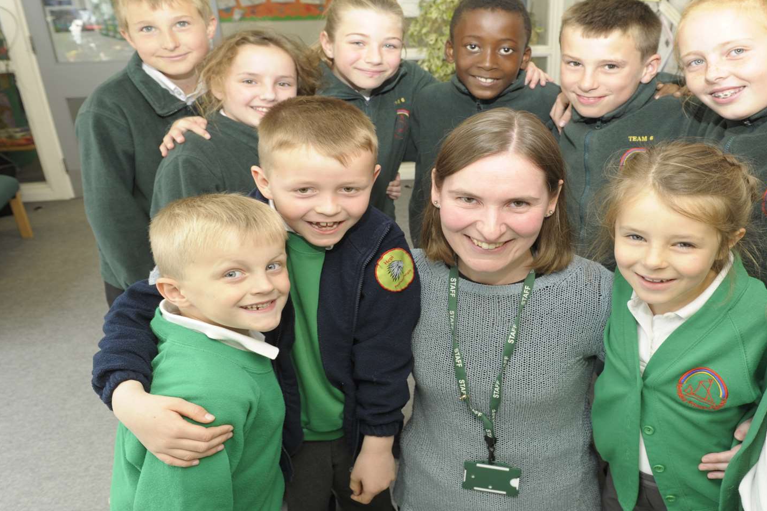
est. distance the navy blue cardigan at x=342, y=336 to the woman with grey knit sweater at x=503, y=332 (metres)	0.27
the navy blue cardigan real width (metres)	0.48
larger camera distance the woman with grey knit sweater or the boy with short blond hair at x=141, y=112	boy with short blond hair
